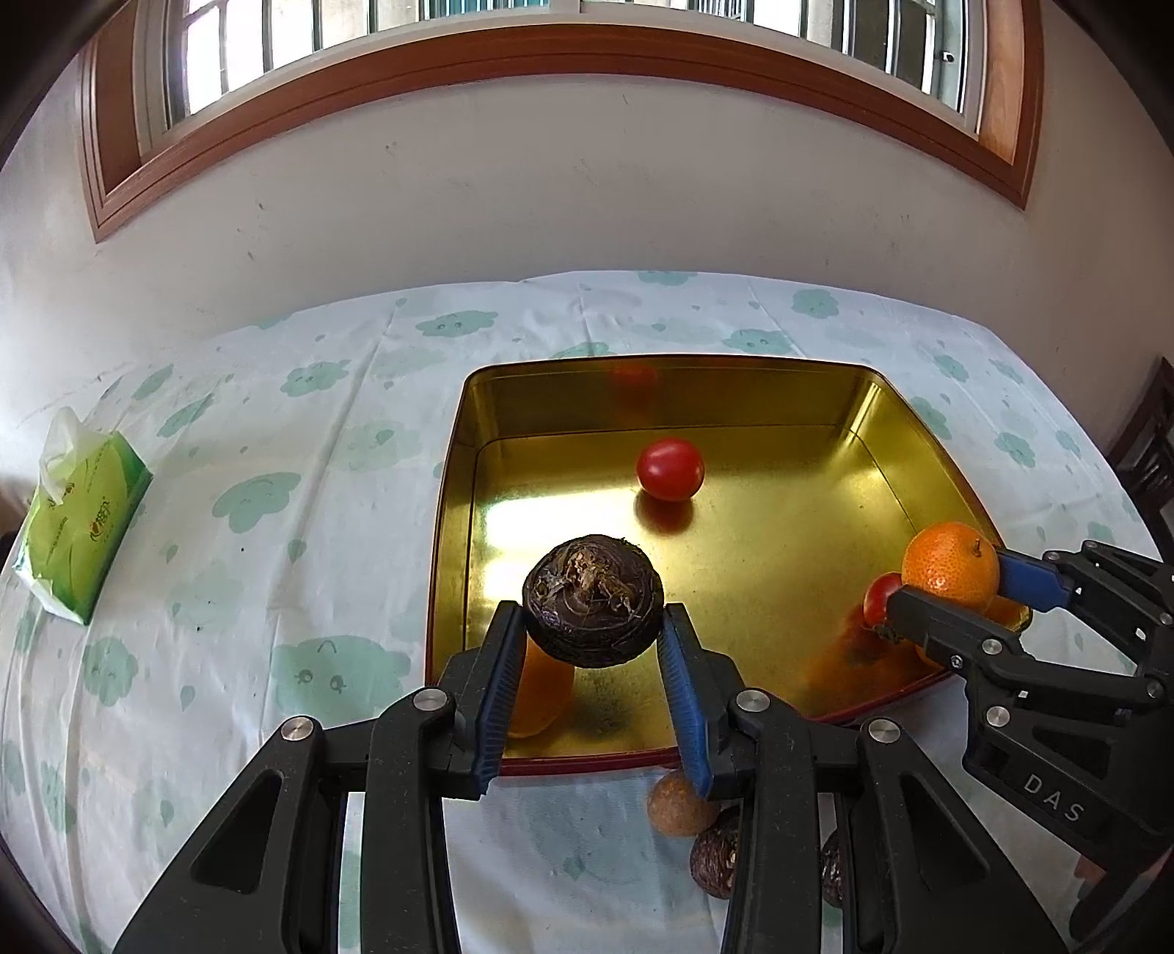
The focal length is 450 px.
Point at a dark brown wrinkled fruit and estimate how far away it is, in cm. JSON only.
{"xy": [593, 611], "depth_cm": 10.9}
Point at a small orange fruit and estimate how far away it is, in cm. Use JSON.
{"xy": [540, 698], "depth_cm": 13.3}
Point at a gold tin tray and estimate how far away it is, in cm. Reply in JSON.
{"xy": [771, 401], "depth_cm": 24.3}
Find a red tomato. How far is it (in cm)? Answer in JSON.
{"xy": [670, 470], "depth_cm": 20.4}
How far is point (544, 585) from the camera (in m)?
0.115
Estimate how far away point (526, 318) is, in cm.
34.5
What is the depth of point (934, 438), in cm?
18.5
